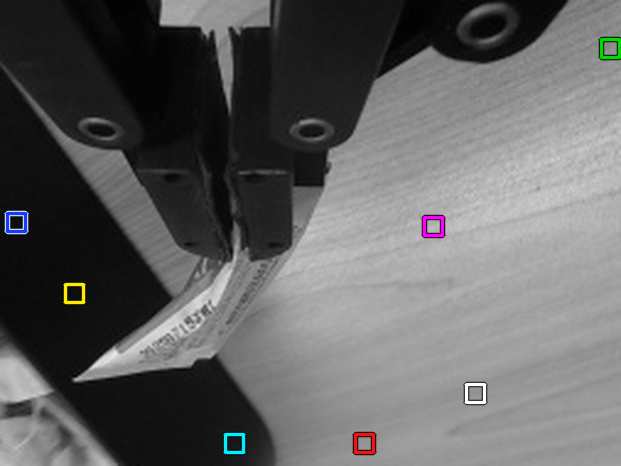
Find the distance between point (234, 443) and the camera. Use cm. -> about 18.5 cm
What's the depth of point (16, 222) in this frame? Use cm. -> about 14.5 cm
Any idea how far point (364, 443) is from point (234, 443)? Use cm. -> about 5.0 cm
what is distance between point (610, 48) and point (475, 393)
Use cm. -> about 11.3 cm
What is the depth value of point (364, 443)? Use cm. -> about 20.0 cm
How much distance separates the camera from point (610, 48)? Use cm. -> about 13.5 cm
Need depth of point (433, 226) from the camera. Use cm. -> about 16.2 cm
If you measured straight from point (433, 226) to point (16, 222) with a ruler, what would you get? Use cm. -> about 12.0 cm
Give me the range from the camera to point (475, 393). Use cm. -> about 18.3 cm
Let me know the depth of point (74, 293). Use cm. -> about 15.2 cm
